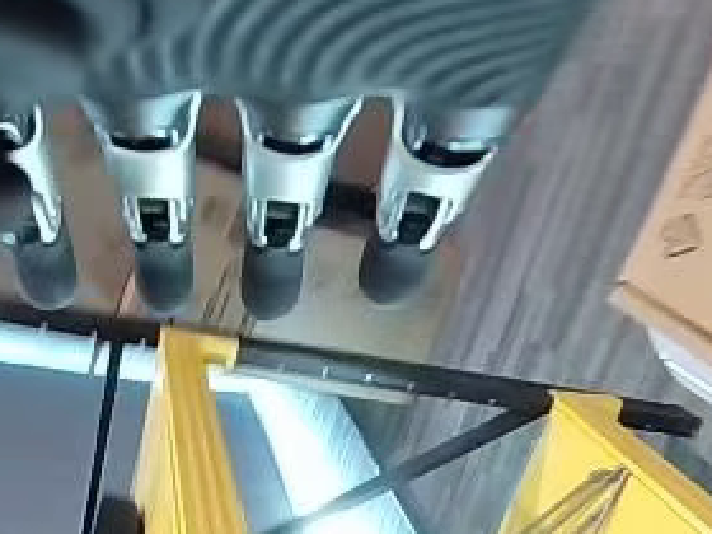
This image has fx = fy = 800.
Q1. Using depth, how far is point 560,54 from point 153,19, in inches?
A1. Straight line: 2.3 inches.

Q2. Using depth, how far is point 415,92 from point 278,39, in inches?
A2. Straight line: 0.9 inches.

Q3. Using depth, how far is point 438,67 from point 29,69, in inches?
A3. Straight line: 2.1 inches.

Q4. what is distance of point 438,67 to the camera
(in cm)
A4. I'd estimate 10.5 centimeters.

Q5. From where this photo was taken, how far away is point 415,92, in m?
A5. Approximately 0.110 meters.

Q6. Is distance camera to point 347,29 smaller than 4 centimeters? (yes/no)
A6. no

